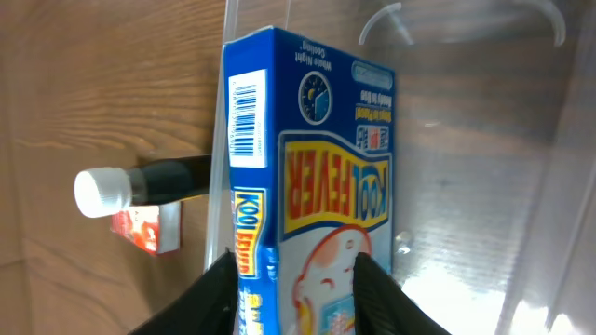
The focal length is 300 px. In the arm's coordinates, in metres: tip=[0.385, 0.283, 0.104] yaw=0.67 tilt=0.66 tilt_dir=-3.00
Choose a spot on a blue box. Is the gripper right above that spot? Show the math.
Blue box: pixel (317, 177)
Going straight down, the gripper lands at: (374, 222)
Gap right in the image ≈ -0.009 m
Gap up in the image ≈ 0.027 m
Image right, in the arm's axes = (cos(yaw), sin(yaw)) = (cos(0.67), sin(0.67)) = (0.784, 0.621)
Image up, in the arm's axes = (-sin(yaw), cos(yaw)) = (-0.621, 0.784)
Move = gap right × image right + gap up × image up = -0.009 × (0.784, 0.621) + 0.027 × (-0.621, 0.784) = (-0.024, 0.016) m
New position = tip + move = (0.385, 0.283) + (-0.024, 0.016) = (0.361, 0.299) m
Length of the move = √((-0.024)² + 0.016²) = 0.029 m
Lined up (within 0.02 m)? 0.029 ≥ 0.02, so no
